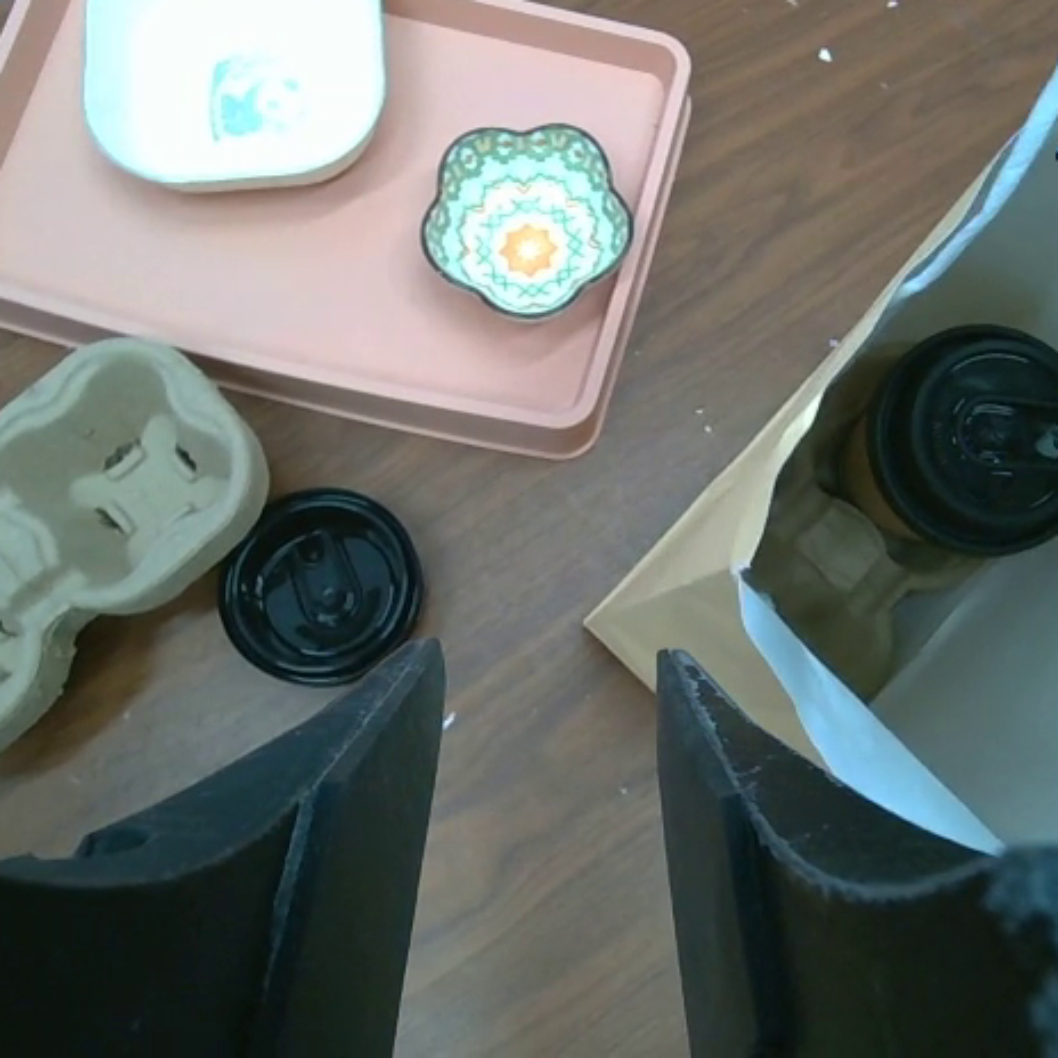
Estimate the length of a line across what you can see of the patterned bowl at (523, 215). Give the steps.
Real size ≈ 9.8 cm
Edges: (425, 221), (632, 221)
Apparent size = 632 - 425 = 207 px
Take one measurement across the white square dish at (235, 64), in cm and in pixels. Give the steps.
Real size ≈ 14.6 cm
Edges: (83, 77), (386, 77)
Apparent size = 386 - 83 = 303 px
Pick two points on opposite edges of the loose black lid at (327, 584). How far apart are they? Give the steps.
Real size ≈ 8.9 cm
Edges: (262, 672), (384, 509)
Apparent size = sqrt((384 - 262)^2 + (672 - 509)^2) = 204 px
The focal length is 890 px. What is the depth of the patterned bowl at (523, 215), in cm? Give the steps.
Distance from the camera = focal length * real size / apparent size = 890 * 9.8 / 207 = 42.1 cm
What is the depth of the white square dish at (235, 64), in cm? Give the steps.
Distance from the camera = focal length * real size / apparent size = 890 * 14.6 / 303 = 42.9 cm
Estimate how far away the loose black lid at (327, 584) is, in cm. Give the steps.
Distance from the camera = focal length * real size / apparent size = 890 * 8.9 / 204 = 38.8 cm
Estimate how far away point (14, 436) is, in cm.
37.3
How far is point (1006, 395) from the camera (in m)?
0.33
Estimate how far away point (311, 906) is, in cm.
7.7
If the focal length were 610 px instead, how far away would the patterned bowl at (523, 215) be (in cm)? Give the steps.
Distance from the camera = focal length * real size / apparent size = 610 * 9.8 / 207 = 28.9 cm
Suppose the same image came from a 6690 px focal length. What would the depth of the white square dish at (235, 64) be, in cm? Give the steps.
Distance from the camera = focal length * real size / apparent size = 6690 * 14.6 / 303 = 322.4 cm
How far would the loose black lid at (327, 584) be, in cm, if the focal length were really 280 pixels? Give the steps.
Distance from the camera = focal length * real size / apparent size = 280 * 8.9 / 204 = 12.2 cm
